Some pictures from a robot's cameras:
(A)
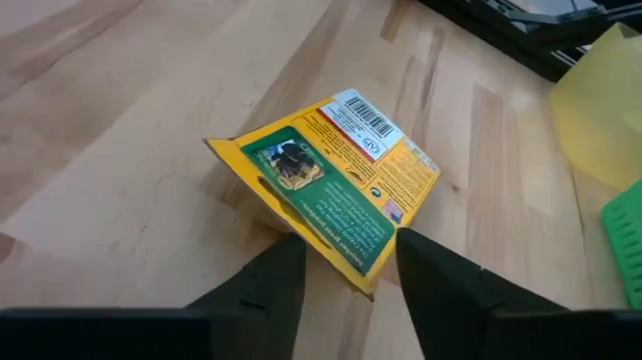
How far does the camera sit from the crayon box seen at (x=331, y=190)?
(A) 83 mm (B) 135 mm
B
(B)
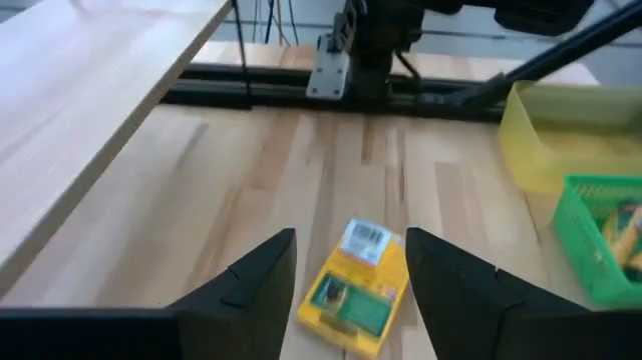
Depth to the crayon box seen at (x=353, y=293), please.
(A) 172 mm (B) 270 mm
B
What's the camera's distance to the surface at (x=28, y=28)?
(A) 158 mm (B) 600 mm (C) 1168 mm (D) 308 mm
D
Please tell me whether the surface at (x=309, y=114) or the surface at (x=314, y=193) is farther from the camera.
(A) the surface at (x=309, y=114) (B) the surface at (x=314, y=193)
A
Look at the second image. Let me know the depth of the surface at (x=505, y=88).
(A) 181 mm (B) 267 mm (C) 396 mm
C
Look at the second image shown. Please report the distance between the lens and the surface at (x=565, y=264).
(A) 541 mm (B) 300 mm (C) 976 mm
B
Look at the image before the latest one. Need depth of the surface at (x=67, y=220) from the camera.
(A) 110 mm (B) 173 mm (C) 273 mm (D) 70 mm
A
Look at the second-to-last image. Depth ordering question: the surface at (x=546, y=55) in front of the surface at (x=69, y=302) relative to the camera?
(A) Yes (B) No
B
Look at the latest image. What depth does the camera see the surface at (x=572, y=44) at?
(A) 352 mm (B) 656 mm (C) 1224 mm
A
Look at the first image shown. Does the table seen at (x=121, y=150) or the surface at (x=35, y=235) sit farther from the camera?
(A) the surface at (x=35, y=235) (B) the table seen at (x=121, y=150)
B
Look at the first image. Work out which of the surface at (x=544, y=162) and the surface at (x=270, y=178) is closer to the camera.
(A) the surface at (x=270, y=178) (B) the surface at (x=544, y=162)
A
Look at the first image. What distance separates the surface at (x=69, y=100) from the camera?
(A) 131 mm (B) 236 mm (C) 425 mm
A
